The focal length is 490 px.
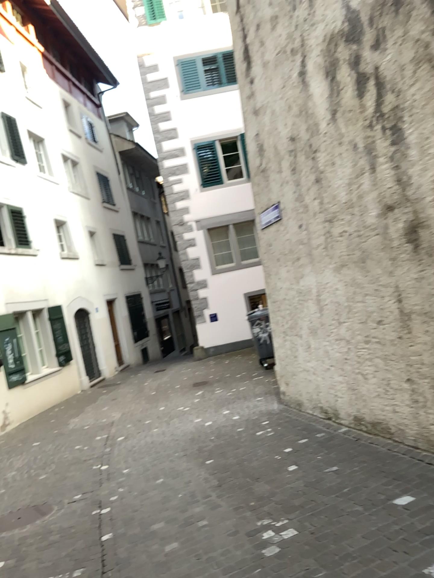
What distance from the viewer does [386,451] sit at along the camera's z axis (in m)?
3.96

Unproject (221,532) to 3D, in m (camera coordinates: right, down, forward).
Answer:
(0.04, 1.71, 3.31)

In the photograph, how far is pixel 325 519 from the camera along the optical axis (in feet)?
10.1

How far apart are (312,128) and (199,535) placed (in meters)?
3.66

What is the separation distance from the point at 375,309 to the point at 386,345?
311 mm

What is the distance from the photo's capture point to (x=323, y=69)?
4328mm

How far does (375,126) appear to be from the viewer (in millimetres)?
3619

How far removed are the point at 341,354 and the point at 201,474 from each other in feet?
5.94

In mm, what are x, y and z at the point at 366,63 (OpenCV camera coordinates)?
(1125, -1645, 3633)

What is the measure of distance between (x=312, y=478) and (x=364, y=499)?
0.67 metres

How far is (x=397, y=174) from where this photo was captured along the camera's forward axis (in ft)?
11.3

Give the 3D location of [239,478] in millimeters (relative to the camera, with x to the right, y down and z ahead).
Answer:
(210, 1737, 4297)

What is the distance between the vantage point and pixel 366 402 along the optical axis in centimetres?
447

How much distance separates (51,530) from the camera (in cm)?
425

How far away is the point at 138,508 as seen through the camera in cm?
426

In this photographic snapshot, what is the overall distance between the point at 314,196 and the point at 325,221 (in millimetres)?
319

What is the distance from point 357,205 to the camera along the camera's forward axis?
4062mm
